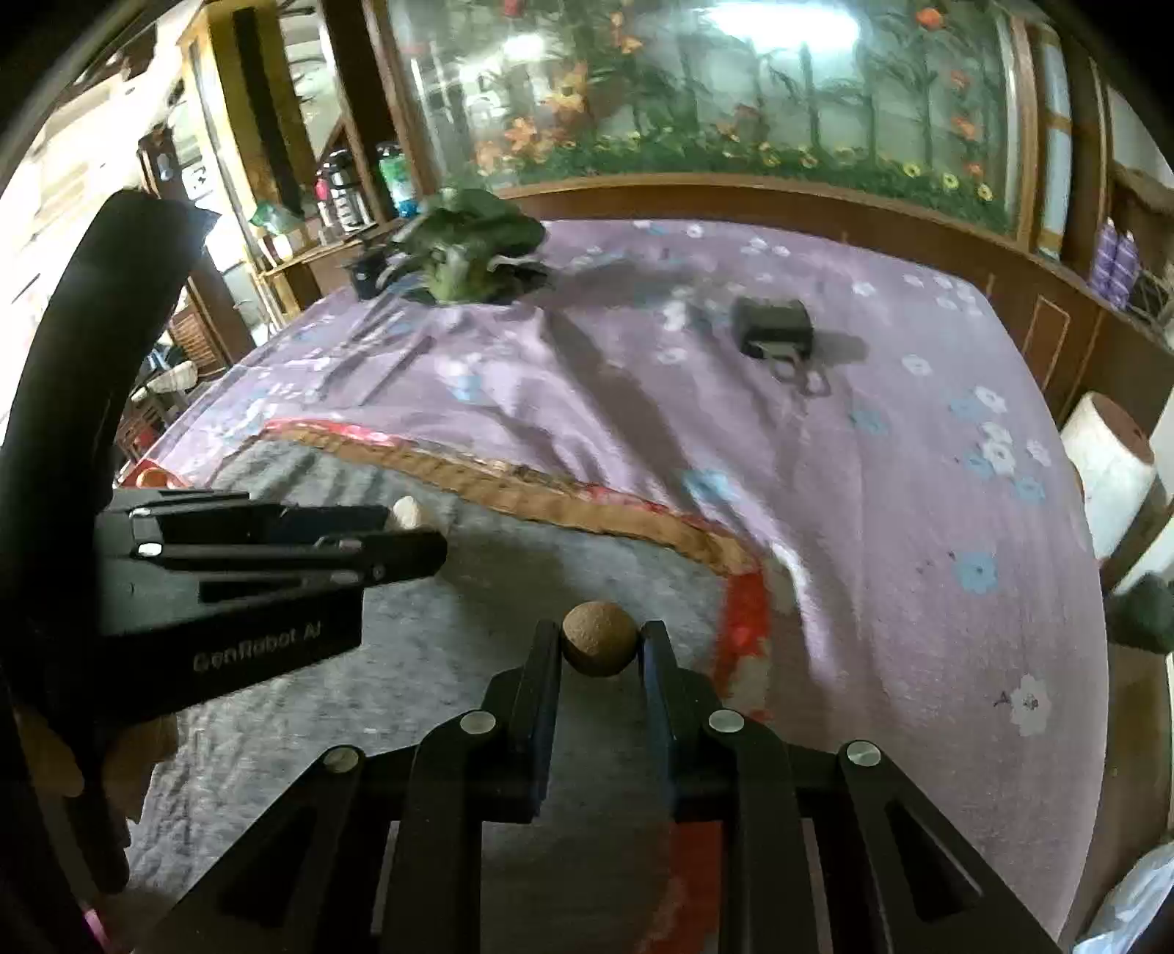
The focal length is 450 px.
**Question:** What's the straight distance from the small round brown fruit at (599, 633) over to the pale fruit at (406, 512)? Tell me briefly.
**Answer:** 10.0 cm

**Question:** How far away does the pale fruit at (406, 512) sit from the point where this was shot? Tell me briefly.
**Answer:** Looks like 16.8 cm.

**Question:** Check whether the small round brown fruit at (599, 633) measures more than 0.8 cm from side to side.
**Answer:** yep

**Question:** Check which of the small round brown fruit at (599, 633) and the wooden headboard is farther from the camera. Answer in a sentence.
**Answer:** It's the wooden headboard.

